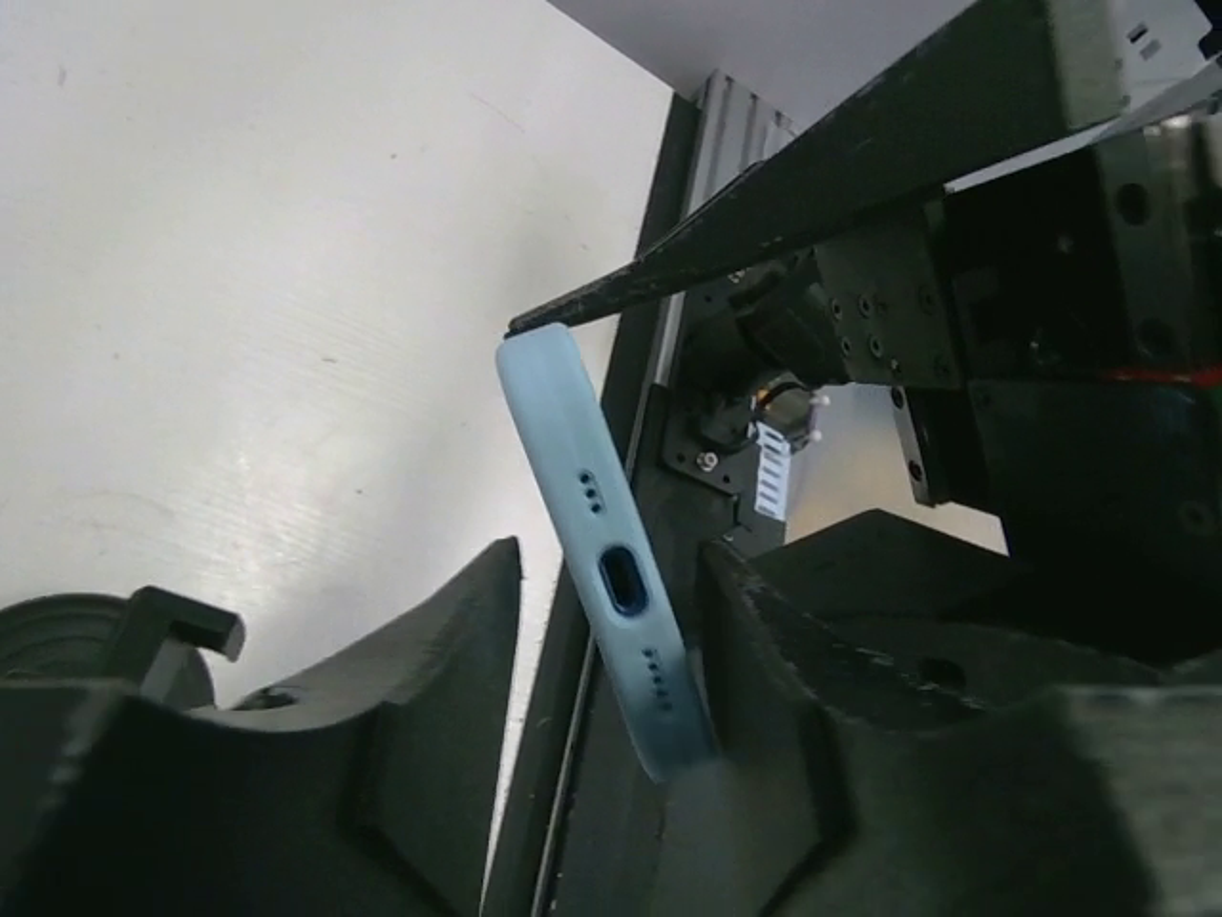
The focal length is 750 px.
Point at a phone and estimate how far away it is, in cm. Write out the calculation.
Pixel: (548, 392)
Edge pixels: (528, 333), (685, 766)
Apparent size = √((685 − 528)² + (766 − 333)²) = 461 px
True size ≈ 7.1 cm
Distance from the camera = focal length × true size ÷ apparent size = 750 × 7.1 ÷ 461 = 11.6 cm
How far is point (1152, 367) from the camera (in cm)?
11.9
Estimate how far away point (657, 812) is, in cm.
44.5
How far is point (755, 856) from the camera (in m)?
0.083
